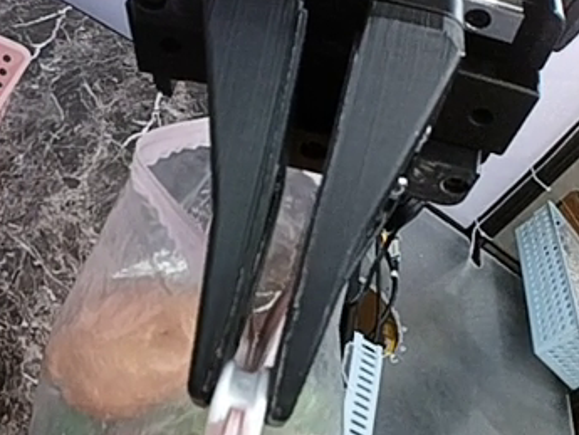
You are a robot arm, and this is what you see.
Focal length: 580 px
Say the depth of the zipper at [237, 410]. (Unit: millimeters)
97 mm
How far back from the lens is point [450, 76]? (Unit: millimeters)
104 mm
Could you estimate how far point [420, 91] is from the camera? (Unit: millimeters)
103 mm
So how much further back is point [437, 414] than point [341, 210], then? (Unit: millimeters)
500 mm
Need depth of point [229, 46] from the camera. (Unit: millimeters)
106 mm
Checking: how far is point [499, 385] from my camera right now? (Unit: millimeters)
703 mm
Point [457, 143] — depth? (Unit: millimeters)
148 mm
